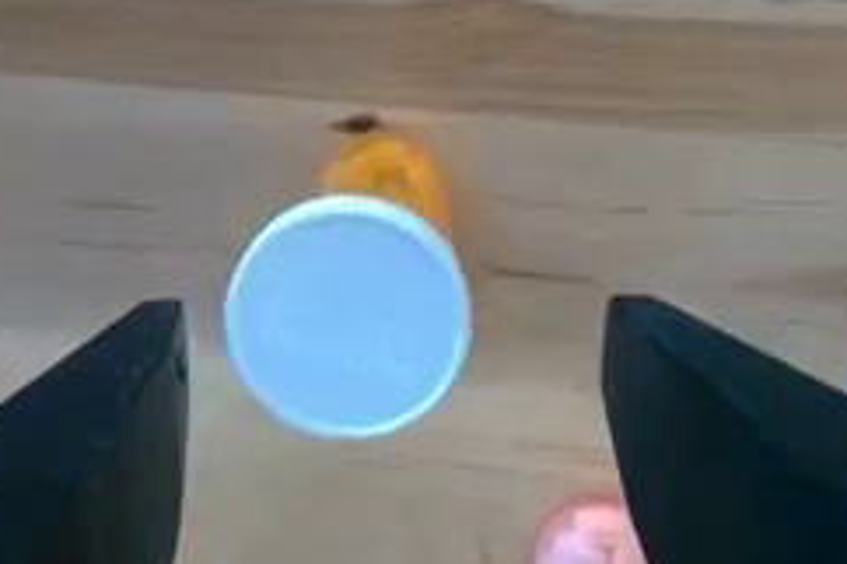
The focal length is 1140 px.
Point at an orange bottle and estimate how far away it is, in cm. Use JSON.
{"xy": [351, 310], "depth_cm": 12.1}
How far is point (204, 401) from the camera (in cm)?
19.4
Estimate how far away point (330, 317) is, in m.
0.12
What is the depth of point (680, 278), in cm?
18.0
